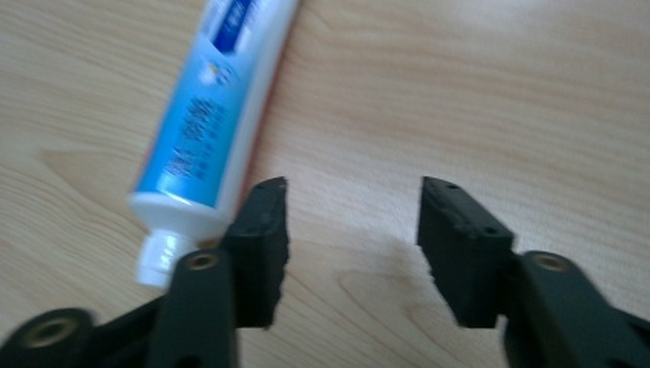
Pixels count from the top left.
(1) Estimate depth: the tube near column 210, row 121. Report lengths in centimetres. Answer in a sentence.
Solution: The distance from the camera to the tube near column 210, row 121 is 12.2 cm.
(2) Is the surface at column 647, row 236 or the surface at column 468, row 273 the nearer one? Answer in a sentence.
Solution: Looking at the surface at column 647, row 236 and the surface at column 468, row 273, what sits nearer the lens is the surface at column 468, row 273.
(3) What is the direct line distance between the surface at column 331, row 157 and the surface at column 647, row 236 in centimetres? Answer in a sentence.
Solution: The segment joining the surface at column 331, row 157 and the surface at column 647, row 236 has a length of 12.9 cm.
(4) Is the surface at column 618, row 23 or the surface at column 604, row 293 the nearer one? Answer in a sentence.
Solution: Comparing the surface at column 618, row 23 with the surface at column 604, row 293, the nearer to the camera is the surface at column 604, row 293.
